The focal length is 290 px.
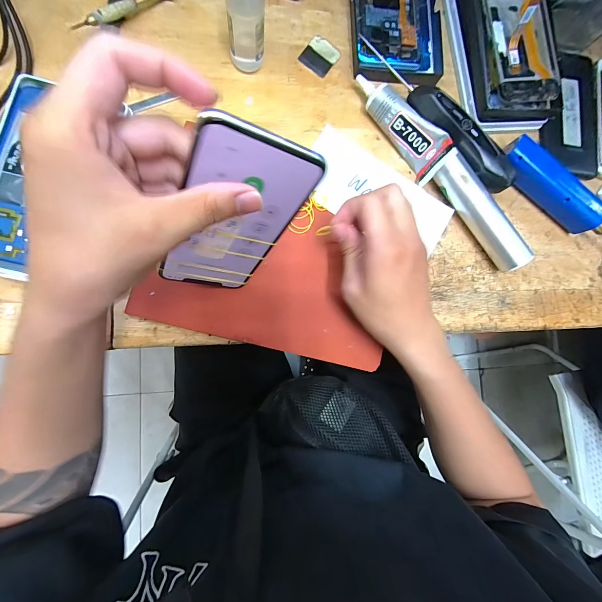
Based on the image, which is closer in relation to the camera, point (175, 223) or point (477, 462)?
point (175, 223)

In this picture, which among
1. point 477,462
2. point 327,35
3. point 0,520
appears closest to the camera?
point 0,520

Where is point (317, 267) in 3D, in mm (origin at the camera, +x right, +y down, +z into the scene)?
(17, -34, 296)

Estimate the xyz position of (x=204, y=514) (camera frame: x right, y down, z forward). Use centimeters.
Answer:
(-10.0, 22.1, 30.2)

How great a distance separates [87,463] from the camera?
0.816 ft

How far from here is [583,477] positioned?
0.675 meters

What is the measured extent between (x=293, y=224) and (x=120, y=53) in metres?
0.186

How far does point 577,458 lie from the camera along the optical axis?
2.237 feet

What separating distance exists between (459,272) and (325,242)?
0.160 meters

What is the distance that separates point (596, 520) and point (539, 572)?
27.60 inches

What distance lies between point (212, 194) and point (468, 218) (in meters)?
0.288

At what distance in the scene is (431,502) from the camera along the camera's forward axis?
26.0 cm

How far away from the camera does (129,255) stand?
147 millimetres

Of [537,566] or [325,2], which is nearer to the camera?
[537,566]

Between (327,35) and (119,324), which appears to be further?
(327,35)

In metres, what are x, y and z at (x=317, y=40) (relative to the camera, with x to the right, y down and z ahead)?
(0.018, -0.292, 0.326)

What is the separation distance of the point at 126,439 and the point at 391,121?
1.065m

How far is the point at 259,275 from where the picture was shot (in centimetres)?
28.0

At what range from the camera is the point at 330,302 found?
0.296 m

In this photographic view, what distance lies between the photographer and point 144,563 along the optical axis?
0.230 meters

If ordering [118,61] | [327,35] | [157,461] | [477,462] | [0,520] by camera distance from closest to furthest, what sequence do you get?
[118,61], [0,520], [477,462], [327,35], [157,461]

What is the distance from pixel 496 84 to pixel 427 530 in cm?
45.5

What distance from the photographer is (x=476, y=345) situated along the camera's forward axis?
45.05 inches
